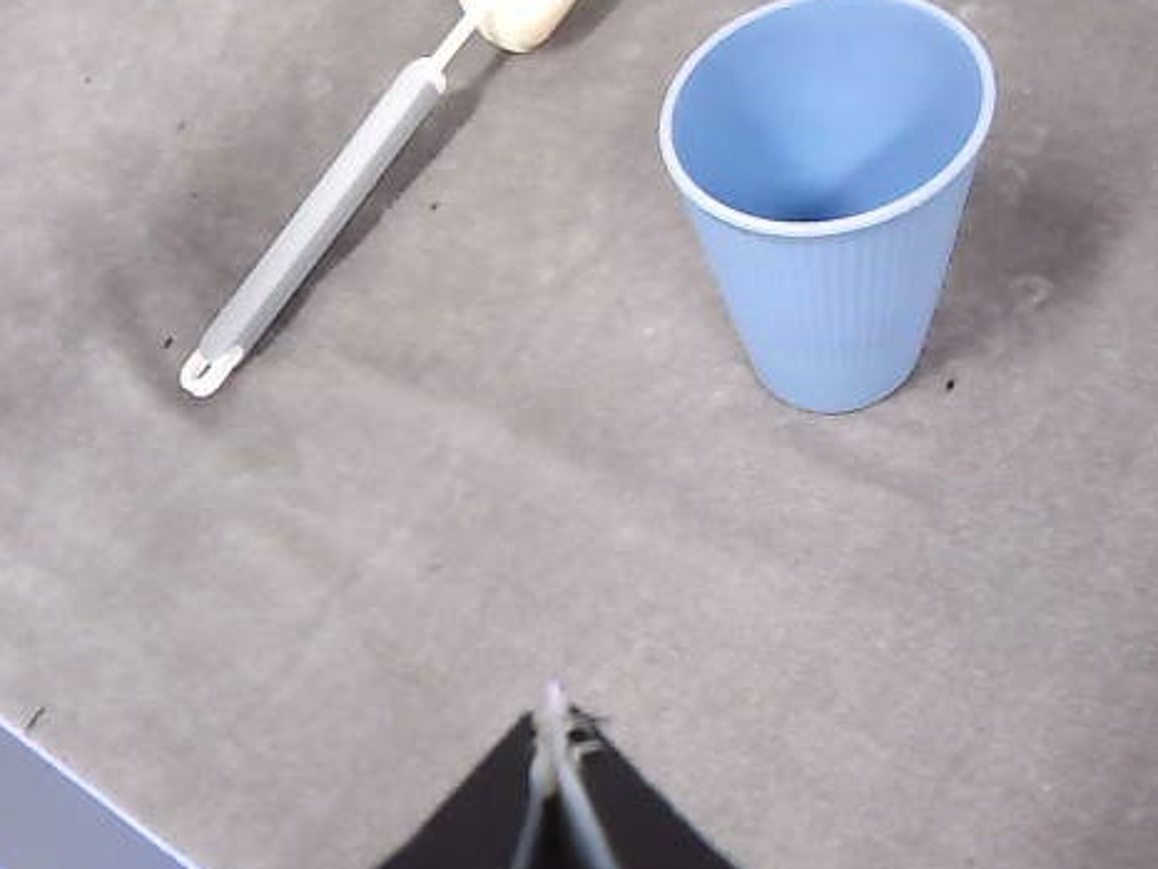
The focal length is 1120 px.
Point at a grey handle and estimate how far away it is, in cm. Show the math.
Pixel: (417, 90)
Endpoints: (189, 391), (435, 65)
Span in pixels = √((435 - 189)² + (391 - 65)²) = 408 px
Physical span ≈ 16.4 cm
Distance = focal length · physical span / span in pixels = 1120 · 16.4 / 408 = 45.0 cm
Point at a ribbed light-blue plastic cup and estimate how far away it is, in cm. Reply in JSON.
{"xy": [825, 123], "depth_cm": 32.9}
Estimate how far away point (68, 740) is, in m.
0.382
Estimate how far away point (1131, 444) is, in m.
0.340
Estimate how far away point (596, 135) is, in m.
0.444
